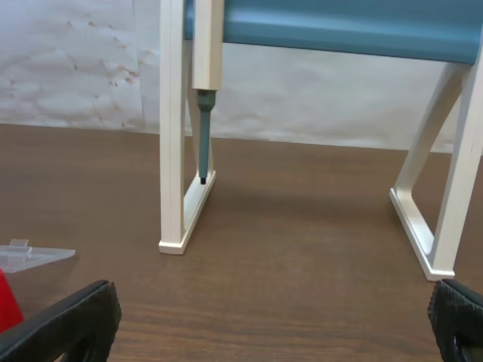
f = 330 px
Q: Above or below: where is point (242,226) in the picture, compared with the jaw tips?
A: above
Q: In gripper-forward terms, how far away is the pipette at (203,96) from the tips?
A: 218 mm
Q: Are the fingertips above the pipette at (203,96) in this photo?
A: no
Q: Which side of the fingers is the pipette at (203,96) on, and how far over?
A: left: 65 mm
